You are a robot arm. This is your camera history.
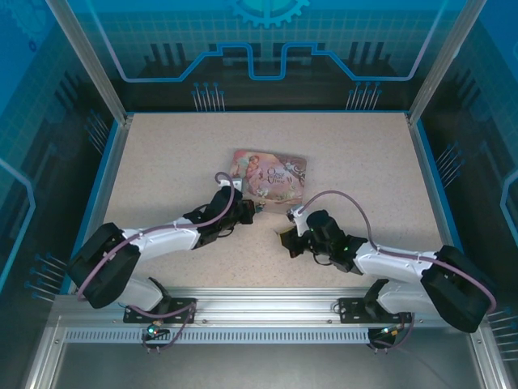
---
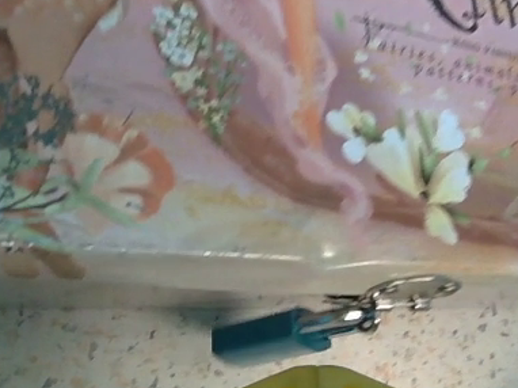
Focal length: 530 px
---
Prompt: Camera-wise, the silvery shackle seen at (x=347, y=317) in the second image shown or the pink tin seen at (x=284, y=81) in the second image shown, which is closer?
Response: the pink tin

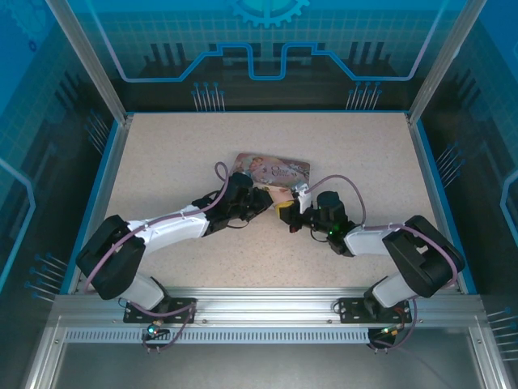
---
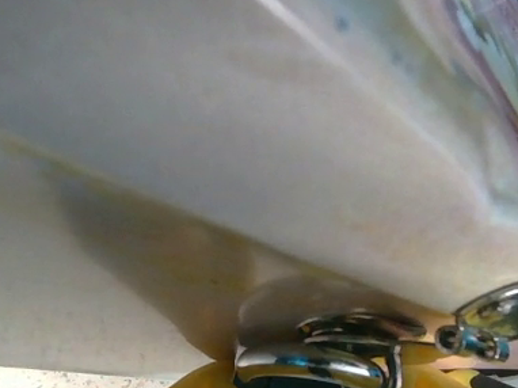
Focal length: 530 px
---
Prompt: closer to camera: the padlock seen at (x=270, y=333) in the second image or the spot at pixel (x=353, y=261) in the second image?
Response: the spot at pixel (x=353, y=261) in the second image

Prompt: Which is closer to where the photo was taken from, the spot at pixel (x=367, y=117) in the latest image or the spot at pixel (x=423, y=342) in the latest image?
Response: the spot at pixel (x=367, y=117) in the latest image

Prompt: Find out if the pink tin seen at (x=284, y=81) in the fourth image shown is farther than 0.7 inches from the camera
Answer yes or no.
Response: yes

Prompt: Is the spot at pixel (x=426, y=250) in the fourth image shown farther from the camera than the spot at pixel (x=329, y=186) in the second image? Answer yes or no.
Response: no

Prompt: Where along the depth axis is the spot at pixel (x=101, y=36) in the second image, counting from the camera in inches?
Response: 3.7 inches

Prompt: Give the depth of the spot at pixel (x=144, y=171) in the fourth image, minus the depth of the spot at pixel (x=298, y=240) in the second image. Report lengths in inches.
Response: -1.7 inches

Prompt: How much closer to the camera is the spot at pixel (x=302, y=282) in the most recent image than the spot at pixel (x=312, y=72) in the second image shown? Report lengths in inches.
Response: 1.6 inches

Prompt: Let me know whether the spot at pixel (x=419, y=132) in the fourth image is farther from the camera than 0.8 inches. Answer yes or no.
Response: yes

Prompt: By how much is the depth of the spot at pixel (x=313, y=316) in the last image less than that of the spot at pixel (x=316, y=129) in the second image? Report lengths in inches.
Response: 1.1 inches

